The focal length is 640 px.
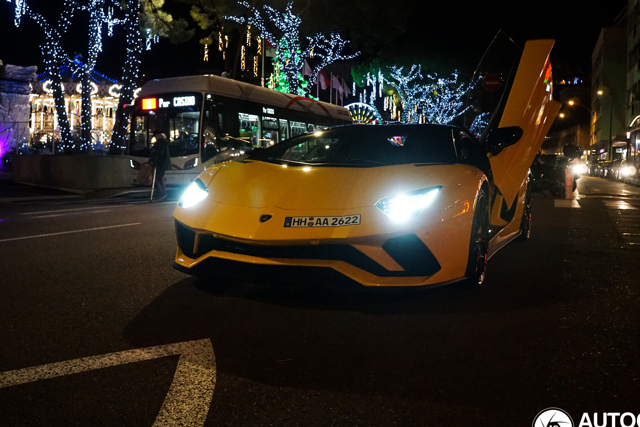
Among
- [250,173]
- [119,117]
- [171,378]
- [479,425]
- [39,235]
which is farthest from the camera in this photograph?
[119,117]

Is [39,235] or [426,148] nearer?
[426,148]

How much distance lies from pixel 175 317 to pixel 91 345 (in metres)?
0.64

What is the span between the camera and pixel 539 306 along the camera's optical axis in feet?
14.5

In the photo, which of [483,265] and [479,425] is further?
[483,265]

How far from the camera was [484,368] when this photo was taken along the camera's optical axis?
3138 millimetres

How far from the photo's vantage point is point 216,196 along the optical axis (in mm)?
4375

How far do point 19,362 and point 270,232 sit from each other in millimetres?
1488

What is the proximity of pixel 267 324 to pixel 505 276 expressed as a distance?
249cm

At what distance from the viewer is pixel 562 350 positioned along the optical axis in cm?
344

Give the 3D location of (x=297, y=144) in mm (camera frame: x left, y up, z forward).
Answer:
(195, 603, 5589)

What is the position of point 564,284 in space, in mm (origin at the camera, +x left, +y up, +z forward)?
(-1978, -577, 5185)

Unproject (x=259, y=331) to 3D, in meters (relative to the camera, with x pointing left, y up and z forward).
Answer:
(0.35, -0.67, 3.69)

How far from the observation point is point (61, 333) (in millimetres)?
3669

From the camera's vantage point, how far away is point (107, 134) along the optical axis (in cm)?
2858

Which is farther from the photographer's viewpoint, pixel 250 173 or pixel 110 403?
pixel 250 173

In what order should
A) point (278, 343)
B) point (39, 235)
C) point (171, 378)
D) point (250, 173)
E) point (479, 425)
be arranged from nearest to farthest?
point (479, 425) → point (171, 378) → point (278, 343) → point (250, 173) → point (39, 235)

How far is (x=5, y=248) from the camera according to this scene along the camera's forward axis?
22.3 ft

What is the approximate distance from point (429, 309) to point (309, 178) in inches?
47.1

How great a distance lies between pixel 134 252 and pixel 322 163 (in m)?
2.52

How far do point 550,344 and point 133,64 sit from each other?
19.2m

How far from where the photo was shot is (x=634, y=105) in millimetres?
50887

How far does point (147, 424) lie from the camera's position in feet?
8.12
